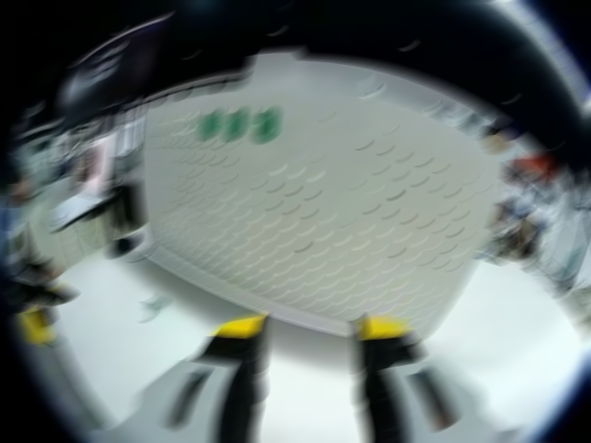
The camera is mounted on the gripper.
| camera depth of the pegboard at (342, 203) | 24.3 cm |
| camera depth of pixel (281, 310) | 33.6 cm |
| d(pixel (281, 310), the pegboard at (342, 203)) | 22.7 cm |
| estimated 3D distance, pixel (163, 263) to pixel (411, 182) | 54.1 cm |
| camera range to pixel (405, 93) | 202.7 cm |
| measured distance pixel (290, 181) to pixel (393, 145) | 13.9 cm |
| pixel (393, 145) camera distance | 20.2 cm |
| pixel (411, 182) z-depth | 21.1 cm |
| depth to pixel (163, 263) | 38.8 cm |
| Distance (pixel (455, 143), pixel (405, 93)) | 282.8 cm |
